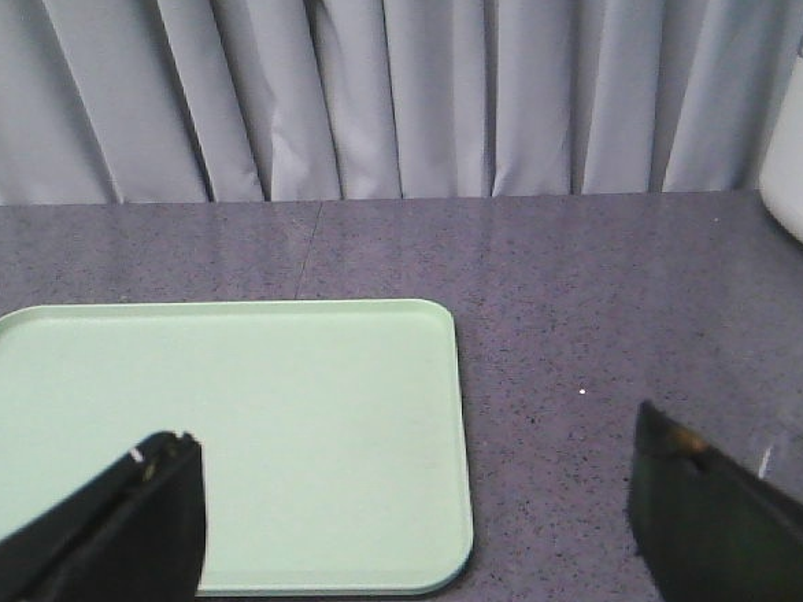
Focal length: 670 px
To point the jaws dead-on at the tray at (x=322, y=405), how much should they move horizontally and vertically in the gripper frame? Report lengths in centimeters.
The alignment correction needed for the tray at (x=322, y=405) in the gripper's own frame is 5.9 centimeters to the left and 17.0 centimeters down.

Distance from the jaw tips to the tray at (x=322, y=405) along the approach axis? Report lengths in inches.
Measured along the approach axis, the fingertips are short of the tray at (x=322, y=405) by 12.4 inches.

